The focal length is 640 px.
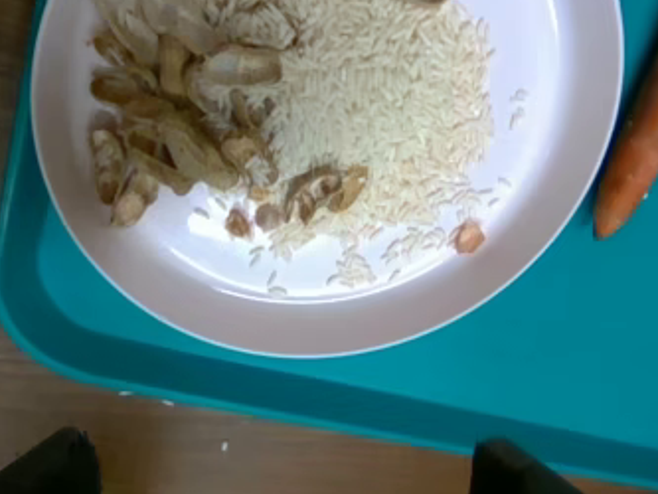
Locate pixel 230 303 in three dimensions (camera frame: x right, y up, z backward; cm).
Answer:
(-3.9, -2.2, -24.9)

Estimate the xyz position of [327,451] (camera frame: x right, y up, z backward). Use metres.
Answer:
(-0.002, -0.102, -0.324)

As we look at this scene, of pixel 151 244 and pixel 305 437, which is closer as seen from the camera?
pixel 151 244

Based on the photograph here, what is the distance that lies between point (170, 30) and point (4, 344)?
0.507 ft

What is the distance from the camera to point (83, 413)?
0.936 feet

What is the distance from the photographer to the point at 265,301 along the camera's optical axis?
0.834 ft

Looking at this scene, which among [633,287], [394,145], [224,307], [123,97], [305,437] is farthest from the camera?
[305,437]

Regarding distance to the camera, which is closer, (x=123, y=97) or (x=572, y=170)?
(x=123, y=97)

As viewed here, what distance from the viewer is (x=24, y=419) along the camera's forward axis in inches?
11.08

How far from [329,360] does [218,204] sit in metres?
0.096

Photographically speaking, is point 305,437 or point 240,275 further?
point 305,437

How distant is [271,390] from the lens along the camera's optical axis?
28.8 cm

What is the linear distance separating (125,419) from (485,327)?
0.552ft

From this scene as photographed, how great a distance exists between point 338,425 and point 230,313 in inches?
3.44

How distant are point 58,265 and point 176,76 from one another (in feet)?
0.315

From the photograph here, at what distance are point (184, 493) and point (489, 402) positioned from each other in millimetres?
160

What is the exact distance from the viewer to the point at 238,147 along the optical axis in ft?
0.657

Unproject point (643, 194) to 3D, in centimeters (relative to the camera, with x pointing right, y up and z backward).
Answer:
(11.4, 1.9, -24.1)

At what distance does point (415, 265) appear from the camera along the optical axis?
0.259 metres

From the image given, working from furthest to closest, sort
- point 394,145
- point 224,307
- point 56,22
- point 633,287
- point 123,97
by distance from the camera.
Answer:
point 633,287 → point 224,307 → point 394,145 → point 123,97 → point 56,22

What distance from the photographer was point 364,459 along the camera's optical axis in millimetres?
331

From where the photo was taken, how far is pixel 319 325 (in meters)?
0.258

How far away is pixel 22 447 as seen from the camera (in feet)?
0.956
